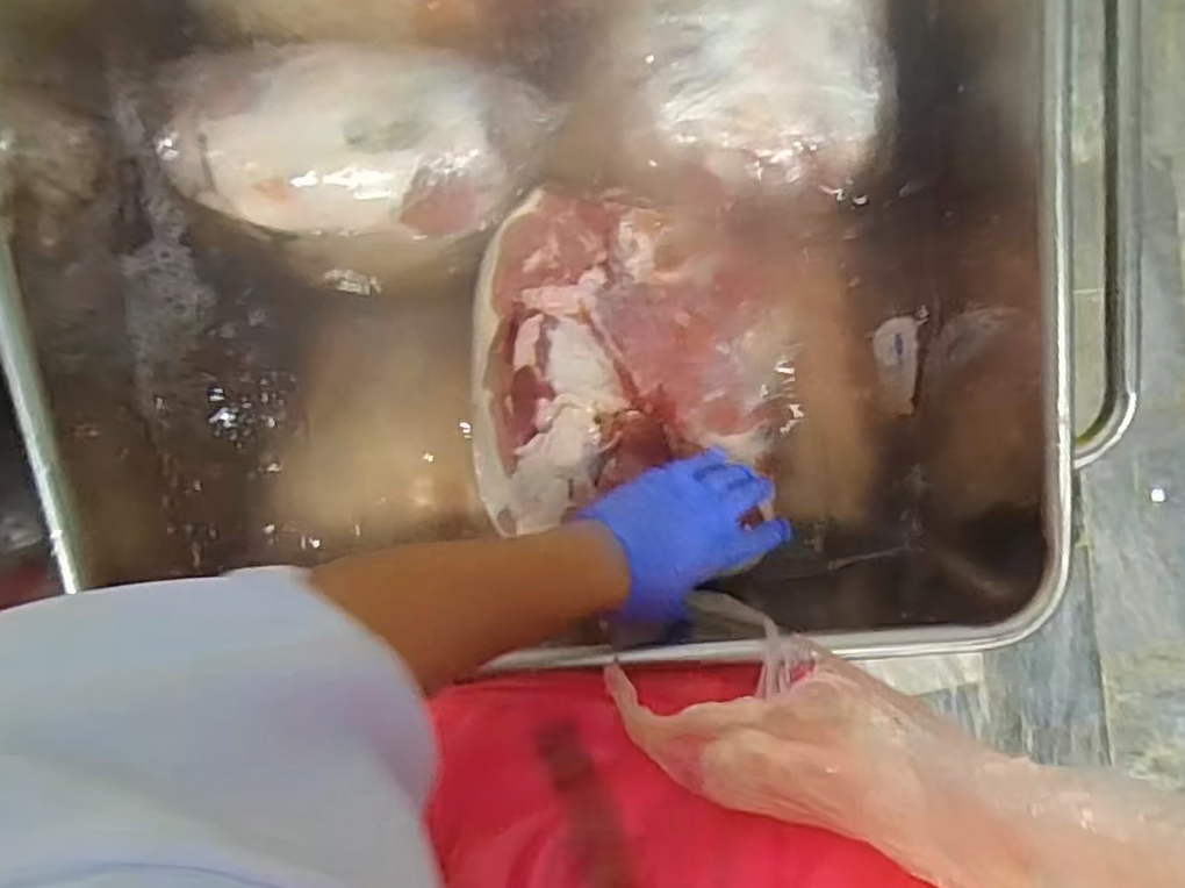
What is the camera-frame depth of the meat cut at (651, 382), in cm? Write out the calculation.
Edges: (542, 188), (542, 530)
Actual span parallel to the image plane ≈ 28.3 cm
Apparent span = 530 - 188 = 342 px
Focal length ≈ 770 px
Distance = focal length * actual span / apparent span = 770 * 28.3 / 342 = 63.7 cm
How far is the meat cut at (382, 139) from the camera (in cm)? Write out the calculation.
Edges: (160, 137), (545, 144)
Actual span parallel to the image plane ≈ 31.1 cm
Apparent span = sqrt((545 - 160)^2 + (144 - 137)^2) = 385 px
Distance = focal length * actual span / apparent span = 770 * 31.1 / 385 = 62.2 cm
